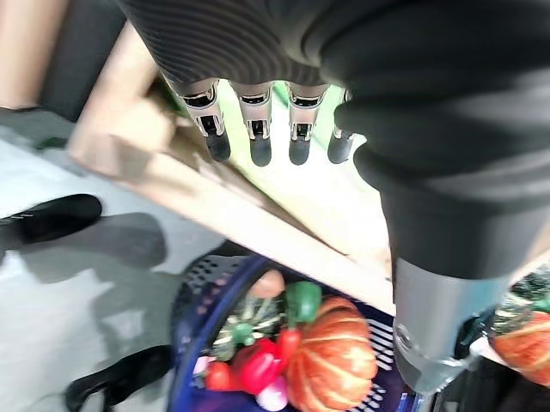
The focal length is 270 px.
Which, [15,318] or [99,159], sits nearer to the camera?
[99,159]

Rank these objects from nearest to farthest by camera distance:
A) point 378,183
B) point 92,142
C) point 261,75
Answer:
point 378,183 < point 261,75 < point 92,142

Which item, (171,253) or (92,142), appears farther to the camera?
(171,253)

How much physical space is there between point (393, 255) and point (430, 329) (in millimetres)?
20

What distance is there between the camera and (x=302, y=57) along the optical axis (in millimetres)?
65

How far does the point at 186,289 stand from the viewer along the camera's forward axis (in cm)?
61.0

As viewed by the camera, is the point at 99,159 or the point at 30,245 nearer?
the point at 99,159

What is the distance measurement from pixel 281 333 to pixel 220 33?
1.706ft

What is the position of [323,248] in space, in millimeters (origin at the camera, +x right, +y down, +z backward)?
(47, 29, -294)

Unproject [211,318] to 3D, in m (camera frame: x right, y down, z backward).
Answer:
(-0.077, 0.108, -0.302)

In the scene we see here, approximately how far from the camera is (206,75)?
3.35 inches

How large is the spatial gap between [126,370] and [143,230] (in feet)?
0.939

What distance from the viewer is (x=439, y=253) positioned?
0.056m

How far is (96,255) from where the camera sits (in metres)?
0.552

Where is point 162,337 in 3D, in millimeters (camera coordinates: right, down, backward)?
(-269, 264, -620)

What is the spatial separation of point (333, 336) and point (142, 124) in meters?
0.462

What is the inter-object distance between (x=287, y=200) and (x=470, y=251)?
212mm

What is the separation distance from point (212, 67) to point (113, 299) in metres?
0.625

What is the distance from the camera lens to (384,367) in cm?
55.4

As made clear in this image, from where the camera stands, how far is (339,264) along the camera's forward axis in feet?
0.982

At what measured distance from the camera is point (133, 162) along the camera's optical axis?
0.183 m

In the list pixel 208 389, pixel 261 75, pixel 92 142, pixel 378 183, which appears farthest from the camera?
pixel 208 389

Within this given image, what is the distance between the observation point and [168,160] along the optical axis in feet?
0.679
